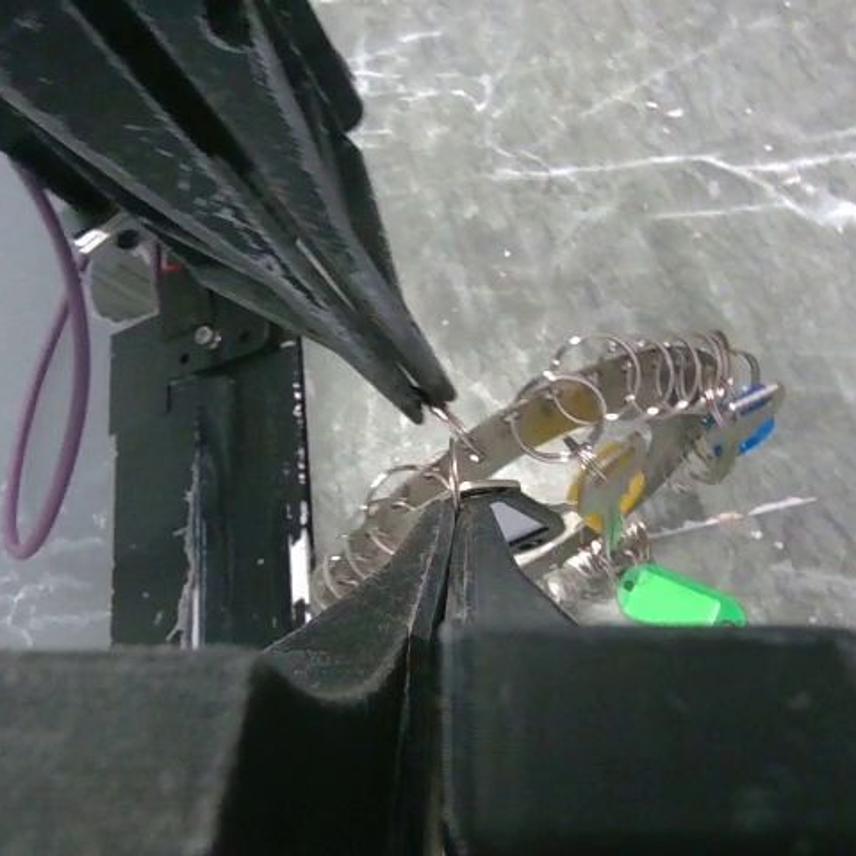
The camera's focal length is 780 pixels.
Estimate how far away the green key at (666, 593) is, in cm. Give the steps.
Real size ~ 3.9 cm
Edge pixels: (617, 593), (723, 593)
Apparent size = 723 - 617 = 106 px
Depth = focal length * real size / apparent size = 780 * 3.9 / 106 = 28.7 cm
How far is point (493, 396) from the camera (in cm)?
35.3
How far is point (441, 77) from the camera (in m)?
0.429
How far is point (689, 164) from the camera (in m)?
0.352
